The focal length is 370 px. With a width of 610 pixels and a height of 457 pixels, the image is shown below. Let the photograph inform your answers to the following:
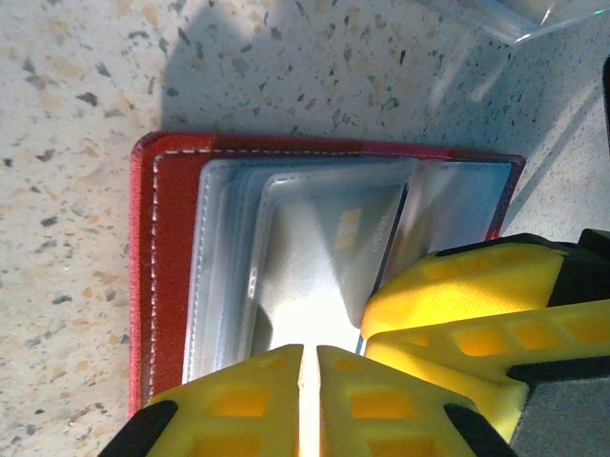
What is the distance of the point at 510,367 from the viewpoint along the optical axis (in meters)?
0.077

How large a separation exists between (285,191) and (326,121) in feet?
0.072

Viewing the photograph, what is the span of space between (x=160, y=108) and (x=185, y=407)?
0.170ft

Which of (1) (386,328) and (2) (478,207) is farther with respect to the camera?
(2) (478,207)

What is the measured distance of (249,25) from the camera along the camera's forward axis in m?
0.070

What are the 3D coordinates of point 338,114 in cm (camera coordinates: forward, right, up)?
(9.2, 0.8, 2.8)

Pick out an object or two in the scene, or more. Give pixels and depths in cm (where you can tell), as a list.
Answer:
- clear tray (496, 11)
- card holder (172, 286): 7.7 cm

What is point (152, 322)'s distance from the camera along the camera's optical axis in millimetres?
79

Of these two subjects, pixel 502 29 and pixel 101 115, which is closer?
pixel 101 115

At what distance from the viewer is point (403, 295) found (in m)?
0.121

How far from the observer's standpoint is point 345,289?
117 millimetres

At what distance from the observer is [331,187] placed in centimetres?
9.3

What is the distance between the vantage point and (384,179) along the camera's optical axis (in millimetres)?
108

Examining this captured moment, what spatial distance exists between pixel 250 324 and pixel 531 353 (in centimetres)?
6.4

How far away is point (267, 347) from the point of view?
0.102 meters

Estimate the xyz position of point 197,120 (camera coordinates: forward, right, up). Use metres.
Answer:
(0.071, -0.020, 0.021)

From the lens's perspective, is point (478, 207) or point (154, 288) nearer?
point (154, 288)

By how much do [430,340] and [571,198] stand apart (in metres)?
0.232
